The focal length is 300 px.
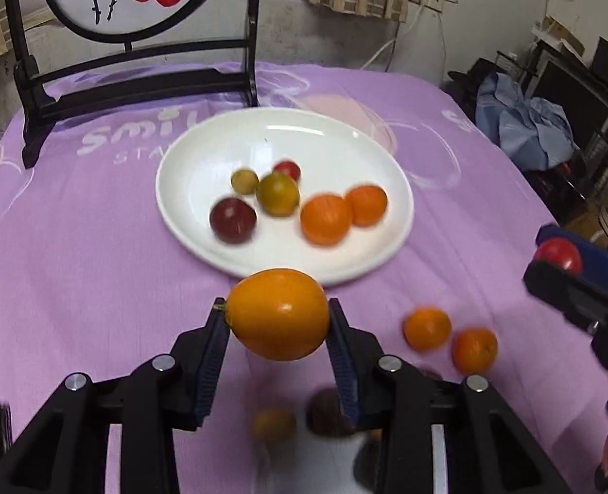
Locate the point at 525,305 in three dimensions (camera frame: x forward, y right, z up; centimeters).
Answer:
(26.5, 25.2, -6.8)

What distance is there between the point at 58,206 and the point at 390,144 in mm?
425

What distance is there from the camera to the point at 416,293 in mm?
261

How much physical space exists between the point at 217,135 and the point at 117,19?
22.4 centimetres

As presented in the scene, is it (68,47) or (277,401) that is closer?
(277,401)

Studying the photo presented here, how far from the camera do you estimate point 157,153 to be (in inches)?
12.03

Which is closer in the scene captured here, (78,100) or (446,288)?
(446,288)

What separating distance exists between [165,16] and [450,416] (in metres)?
0.425

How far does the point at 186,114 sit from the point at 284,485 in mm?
436

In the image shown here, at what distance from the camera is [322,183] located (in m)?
0.321

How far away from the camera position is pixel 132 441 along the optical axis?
46 millimetres

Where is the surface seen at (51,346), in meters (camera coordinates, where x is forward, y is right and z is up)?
(0.165, -0.199, -0.084)

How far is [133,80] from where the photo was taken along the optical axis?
1.065ft

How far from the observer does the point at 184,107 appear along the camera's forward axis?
1.235 feet

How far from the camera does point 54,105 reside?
0.956ft

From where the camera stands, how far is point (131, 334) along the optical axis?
193 mm

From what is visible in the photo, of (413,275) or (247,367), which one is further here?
(413,275)
